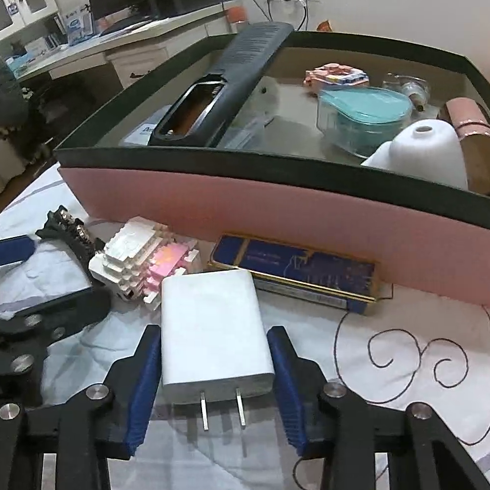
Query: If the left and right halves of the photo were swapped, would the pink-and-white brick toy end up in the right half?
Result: yes
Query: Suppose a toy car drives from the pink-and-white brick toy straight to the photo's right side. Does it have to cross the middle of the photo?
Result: yes
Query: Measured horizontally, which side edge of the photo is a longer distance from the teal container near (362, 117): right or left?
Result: left
